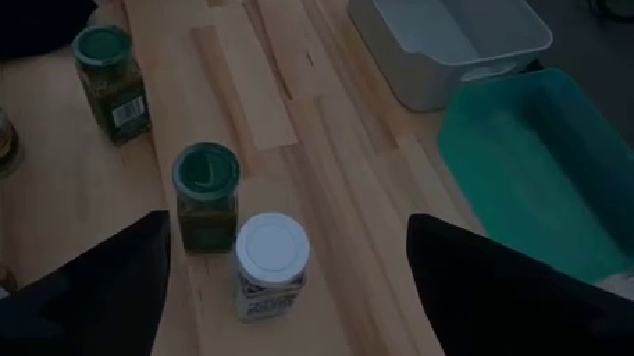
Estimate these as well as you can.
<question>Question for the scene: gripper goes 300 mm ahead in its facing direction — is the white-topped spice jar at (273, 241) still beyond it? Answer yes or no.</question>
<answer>No</answer>
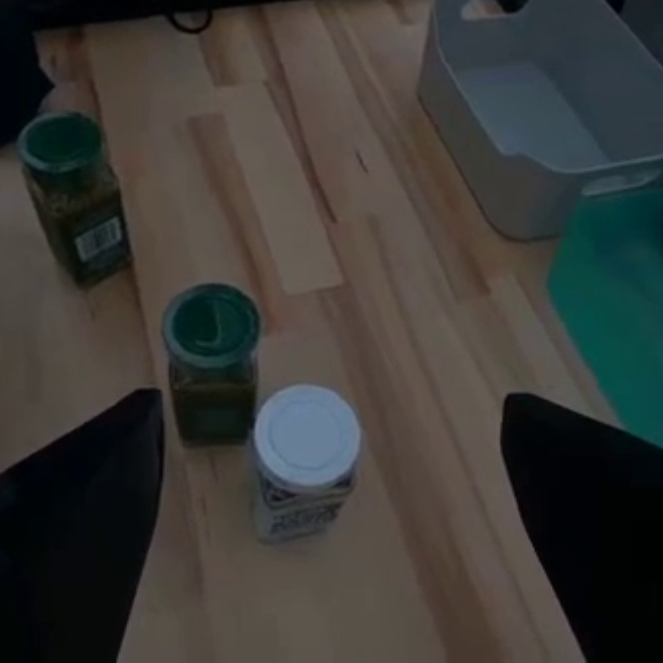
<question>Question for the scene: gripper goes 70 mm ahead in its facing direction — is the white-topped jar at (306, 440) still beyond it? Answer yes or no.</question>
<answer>Yes</answer>
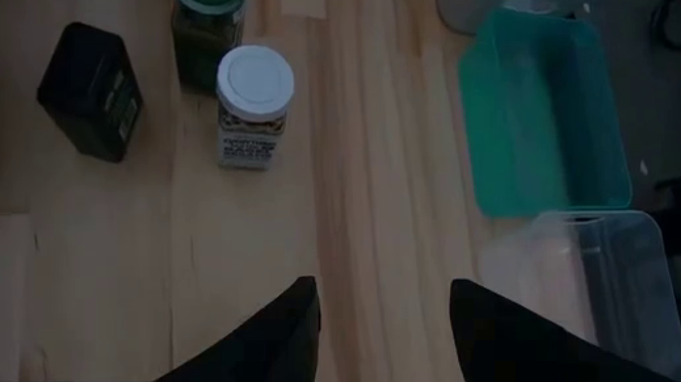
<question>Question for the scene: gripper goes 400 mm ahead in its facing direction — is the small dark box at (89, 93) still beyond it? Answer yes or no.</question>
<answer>No</answer>
